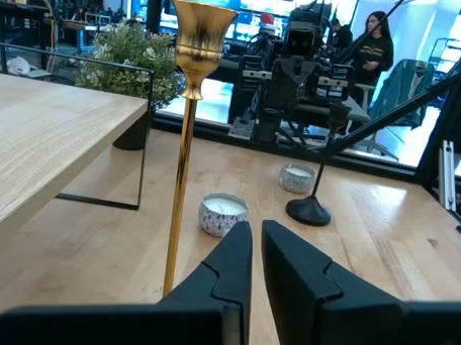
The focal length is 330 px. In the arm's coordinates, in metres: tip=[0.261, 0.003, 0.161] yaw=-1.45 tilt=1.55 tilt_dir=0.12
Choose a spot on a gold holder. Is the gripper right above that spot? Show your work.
Gold holder: pixel (205, 20)
Going straight down, the gripper lands: below the image
Error right in the image ≈ -0.029 m
Error up in the image ≈ 0.065 m
Image right, in the arm's axes = (cos(yaw), sin(yaw)) = (cos(-1.45), sin(-1.45)) = (0.121, -0.993)
Image up, in the arm's axes = (-sin(yaw), cos(yaw)) = (0.993, 0.121)
Move = error right × image right + error up × image up = -0.029 × (0.121, -0.993) + 0.065 × (0.993, 0.121) = (0.061, 0.037) m
Goal = tip + move = (0.261, 0.003) + (0.061, 0.037) = (0.322, 0.040) m
Distance to move = √(0.061² + 0.037²) = 0.071 m
Lined up (within 0.02 m)? 0.071 ≥ 0.02, so no
